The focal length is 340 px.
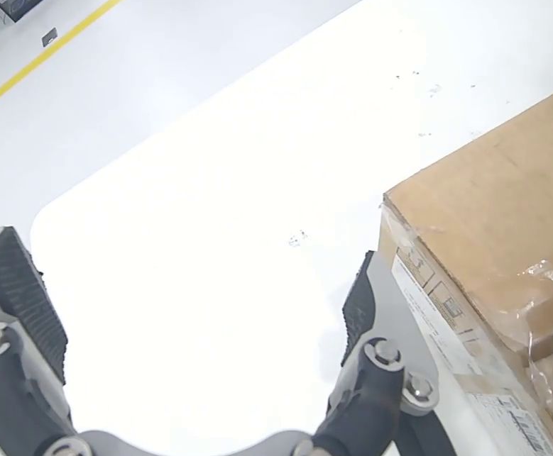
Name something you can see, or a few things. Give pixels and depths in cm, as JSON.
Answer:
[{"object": "printed label", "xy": [500, 401], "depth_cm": 25.1}, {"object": "closed cardboard box", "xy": [523, 203], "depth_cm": 22.4}, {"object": "white table", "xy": [253, 157], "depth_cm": 47.5}]

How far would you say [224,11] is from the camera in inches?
59.38

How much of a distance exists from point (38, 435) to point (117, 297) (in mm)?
435

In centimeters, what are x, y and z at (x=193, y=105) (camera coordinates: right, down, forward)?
(-33.3, -50.3, 135.8)

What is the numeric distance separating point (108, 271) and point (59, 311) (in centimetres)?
10.4

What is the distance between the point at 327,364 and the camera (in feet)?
1.218

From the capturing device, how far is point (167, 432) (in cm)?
37.3

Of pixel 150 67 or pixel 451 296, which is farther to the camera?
pixel 150 67

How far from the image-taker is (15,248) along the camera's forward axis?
87 mm

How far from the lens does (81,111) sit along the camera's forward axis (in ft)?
4.988

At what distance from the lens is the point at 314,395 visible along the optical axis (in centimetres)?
36.3

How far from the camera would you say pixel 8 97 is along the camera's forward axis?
5.698 ft

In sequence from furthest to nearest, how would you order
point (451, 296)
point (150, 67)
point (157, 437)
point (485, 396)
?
point (150, 67) > point (157, 437) > point (485, 396) > point (451, 296)

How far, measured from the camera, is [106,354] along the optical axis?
0.421 m

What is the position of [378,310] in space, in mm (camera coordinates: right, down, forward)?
(29, 24, 105)

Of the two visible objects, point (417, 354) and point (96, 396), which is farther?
point (96, 396)

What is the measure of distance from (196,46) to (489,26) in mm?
1308

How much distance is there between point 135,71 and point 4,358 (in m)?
1.759
